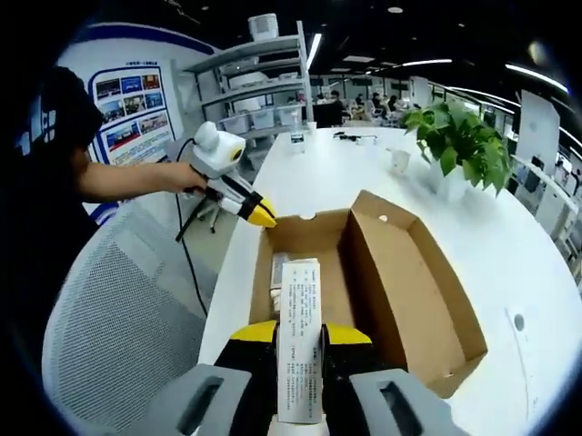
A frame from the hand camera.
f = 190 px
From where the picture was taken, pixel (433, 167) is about 46.7 centimetres away.
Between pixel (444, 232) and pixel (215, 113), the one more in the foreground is pixel (444, 232).
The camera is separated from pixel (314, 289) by 12.3 centimetres.
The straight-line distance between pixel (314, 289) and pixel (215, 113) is 335.1 centimetres.
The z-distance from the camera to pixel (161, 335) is 21.1 centimetres.
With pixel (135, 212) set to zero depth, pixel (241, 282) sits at 10.9 centimetres.
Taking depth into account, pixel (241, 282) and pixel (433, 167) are 61.4 centimetres apart.
